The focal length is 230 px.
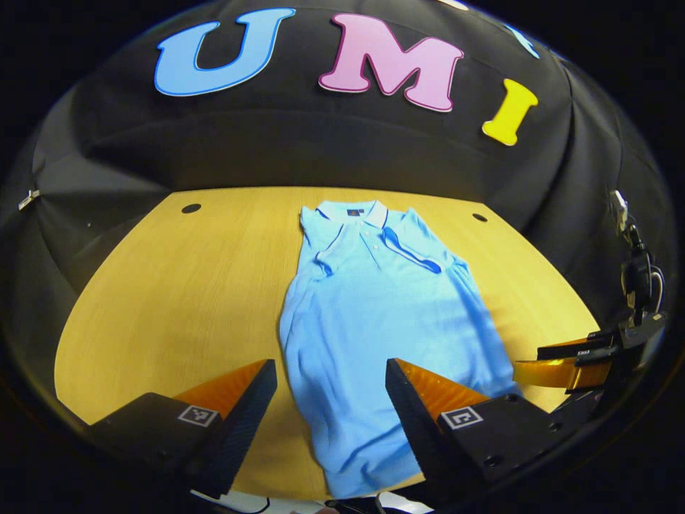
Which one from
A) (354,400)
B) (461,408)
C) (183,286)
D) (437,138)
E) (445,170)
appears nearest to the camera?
(461,408)

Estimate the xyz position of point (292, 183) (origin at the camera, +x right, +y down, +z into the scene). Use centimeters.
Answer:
(-13.6, -23.2, 59.5)

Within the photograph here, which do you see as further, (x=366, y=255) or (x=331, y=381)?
(x=366, y=255)

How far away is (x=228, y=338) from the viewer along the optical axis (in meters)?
0.234

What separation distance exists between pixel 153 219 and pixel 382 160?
62.5 cm

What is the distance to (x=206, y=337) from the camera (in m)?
0.227

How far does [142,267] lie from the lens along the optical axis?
291mm

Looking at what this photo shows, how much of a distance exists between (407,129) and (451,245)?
0.348 meters

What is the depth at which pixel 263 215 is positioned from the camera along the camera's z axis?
470mm

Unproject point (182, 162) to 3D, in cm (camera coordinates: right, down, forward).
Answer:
(-41.9, -29.0, 44.6)

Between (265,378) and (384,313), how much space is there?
0.212 meters

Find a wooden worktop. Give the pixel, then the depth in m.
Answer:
(178,286), 0.280 m

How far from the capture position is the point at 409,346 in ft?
0.852

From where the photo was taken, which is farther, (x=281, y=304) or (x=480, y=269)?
(x=480, y=269)

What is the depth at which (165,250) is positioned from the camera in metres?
0.339

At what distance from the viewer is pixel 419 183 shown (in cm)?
64.5

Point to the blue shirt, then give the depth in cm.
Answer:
(370,313), 29.5 cm

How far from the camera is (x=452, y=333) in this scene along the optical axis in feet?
0.919

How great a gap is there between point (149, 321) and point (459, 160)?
0.839 metres
